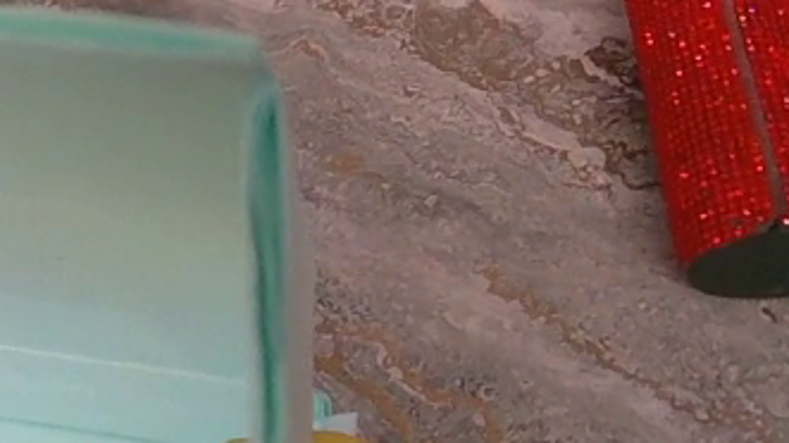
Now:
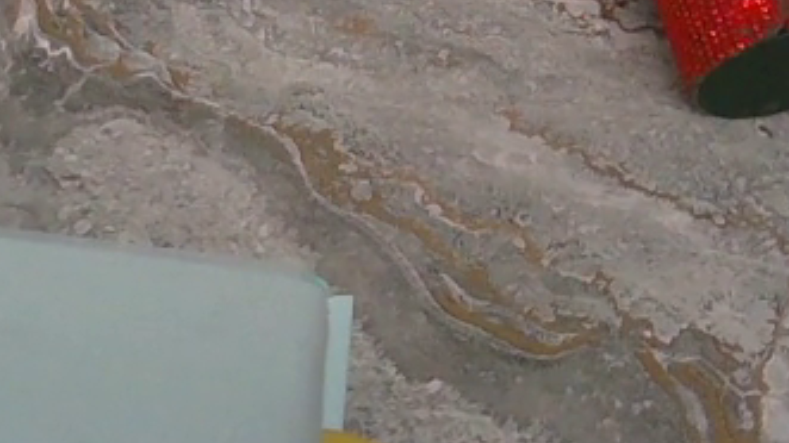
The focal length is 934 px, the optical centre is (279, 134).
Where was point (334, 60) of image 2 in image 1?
[317, 200]
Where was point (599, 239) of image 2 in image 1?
[565, 424]
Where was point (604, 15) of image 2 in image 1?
[608, 167]
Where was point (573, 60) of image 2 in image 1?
[567, 217]
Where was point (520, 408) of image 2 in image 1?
out of view
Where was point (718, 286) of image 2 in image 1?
out of view
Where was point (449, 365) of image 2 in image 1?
out of view
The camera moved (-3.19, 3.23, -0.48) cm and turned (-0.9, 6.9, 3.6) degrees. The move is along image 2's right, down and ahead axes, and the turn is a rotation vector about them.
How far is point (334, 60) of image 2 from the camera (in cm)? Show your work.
In image 1: (317, 200)
Lens distortion: small
Corrected for the turn = (317, 200) rotated by (0.9, -6.9, -3.6) degrees = (208, 186)
Shift in x = 208 - 334 = -126 px
Pixels from centre = 208 - 279 = -71 px
Depth = (focal length · move right - pixels from centre · move ahead) / shift = (934 · (-3.19) - (-71) · (-0.48)) / (-126) = (-2979.46 - 34.08) / (-126) = -3013.54 / (-126) = 23.9 cm
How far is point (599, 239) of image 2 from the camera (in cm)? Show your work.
In image 1: (565, 424)
Lens distortion: small
Corrected for the turn = (565, 424) rotated by (0.9, -6.9, -3.6) degrees = (461, 385)
Shift in y = 385 - 239 = 146 px
Pixels from centre = 385 - 134 = 251 px
Depth = (focal length · move down - pixels from centre · move ahead) / shift = (934 · 3.23 - 251 · (-0.48)) / 146 = (3016.82 - (-120.48)) / 146 = 3137.3 / 146 = 21.5 cm
